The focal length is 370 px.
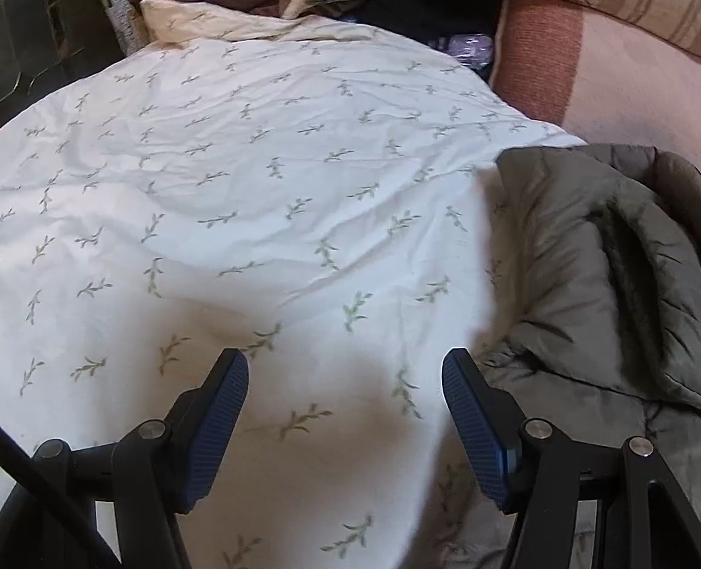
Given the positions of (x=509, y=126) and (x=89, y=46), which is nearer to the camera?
(x=509, y=126)

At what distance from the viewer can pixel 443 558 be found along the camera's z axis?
0.11 m

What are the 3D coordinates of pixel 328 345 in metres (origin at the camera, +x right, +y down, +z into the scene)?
(-0.011, 0.031, 0.191)

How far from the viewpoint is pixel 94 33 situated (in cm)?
55.5

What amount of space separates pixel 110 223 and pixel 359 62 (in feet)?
1.09

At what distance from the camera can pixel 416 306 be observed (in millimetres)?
210

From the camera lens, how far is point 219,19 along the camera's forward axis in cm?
37.4

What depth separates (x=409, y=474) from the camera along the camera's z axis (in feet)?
0.51

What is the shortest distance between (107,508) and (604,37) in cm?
65.4

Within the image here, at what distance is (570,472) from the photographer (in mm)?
60

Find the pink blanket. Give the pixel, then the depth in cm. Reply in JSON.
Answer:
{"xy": [633, 93], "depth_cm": 33.9}

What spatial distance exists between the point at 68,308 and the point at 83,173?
148 millimetres

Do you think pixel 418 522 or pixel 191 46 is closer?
pixel 418 522

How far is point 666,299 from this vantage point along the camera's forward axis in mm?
138

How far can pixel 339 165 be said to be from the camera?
0.936 feet

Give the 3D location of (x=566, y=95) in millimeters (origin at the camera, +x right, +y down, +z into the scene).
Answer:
(286, -243, 384)

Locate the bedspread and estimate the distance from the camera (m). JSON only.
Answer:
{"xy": [227, 190], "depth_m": 0.259}

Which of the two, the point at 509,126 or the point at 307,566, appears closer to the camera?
the point at 307,566

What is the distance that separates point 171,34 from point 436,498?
0.57 meters
